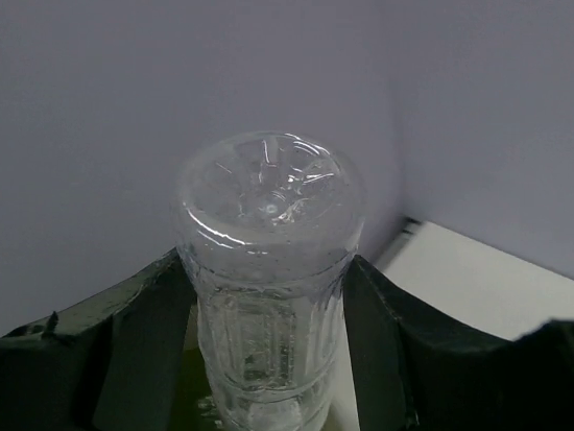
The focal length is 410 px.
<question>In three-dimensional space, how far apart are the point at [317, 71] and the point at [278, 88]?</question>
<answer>~0.071 meters</answer>
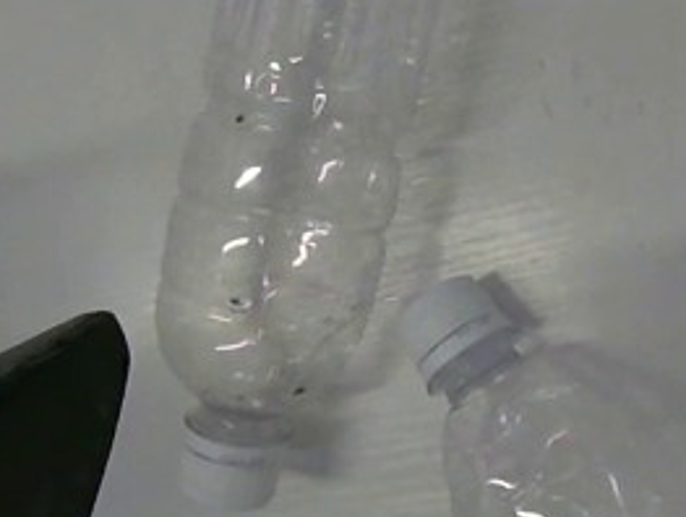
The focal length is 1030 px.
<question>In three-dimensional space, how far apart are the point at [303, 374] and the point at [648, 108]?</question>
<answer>~0.131 meters</answer>
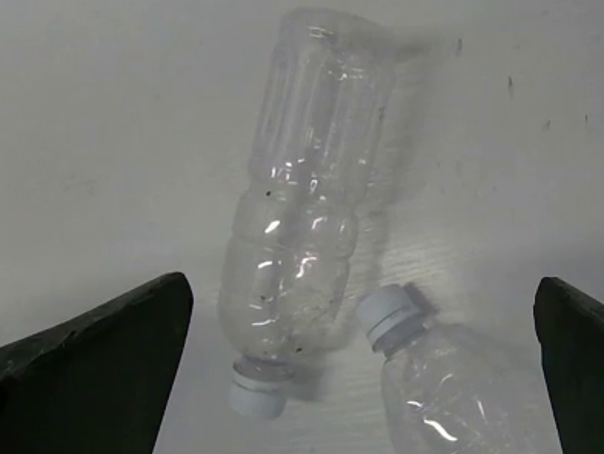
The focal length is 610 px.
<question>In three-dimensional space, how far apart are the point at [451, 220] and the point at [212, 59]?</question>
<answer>~0.179 meters</answer>
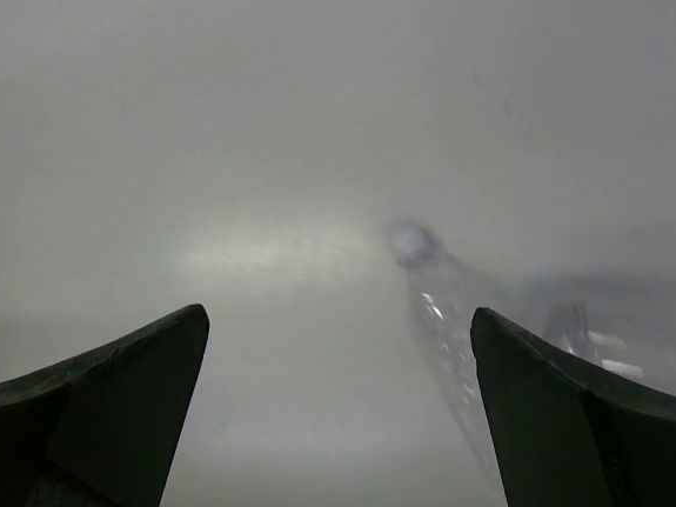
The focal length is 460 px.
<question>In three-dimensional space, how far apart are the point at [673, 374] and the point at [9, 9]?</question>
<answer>~0.711 meters</answer>
